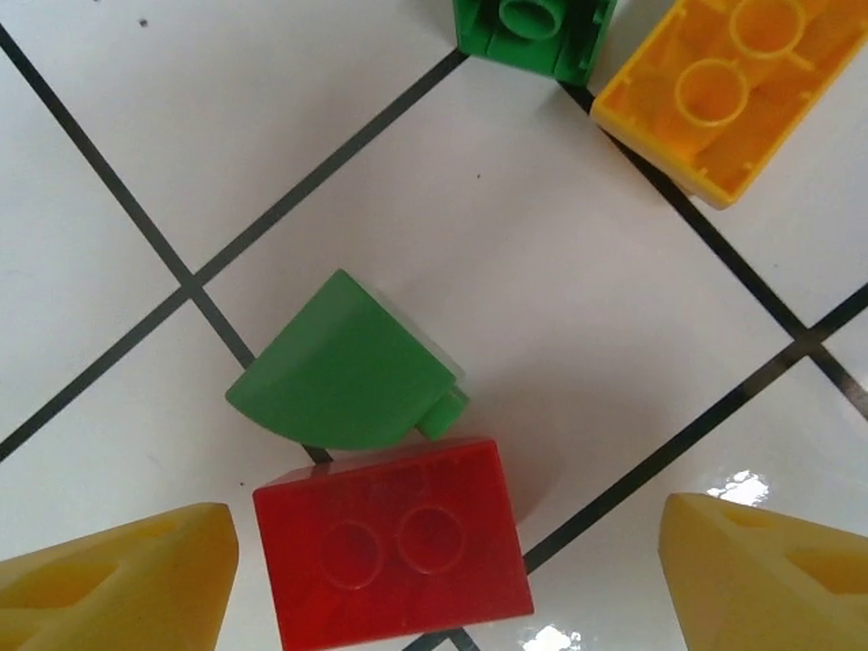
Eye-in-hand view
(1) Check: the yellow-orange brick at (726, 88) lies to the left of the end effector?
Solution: No
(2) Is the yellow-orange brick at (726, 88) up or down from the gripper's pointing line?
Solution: Up
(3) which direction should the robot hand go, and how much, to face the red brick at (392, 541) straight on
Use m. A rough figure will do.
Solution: Left by 0.01 m and down by 0.01 m
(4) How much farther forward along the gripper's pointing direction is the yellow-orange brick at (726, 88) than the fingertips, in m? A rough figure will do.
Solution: About 0.04 m
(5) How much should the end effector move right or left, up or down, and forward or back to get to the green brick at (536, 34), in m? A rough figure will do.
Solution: Right by 0.02 m, up by 0.08 m and forward by 0.06 m
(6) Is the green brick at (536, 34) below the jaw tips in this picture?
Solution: No
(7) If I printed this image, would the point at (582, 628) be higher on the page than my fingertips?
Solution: No
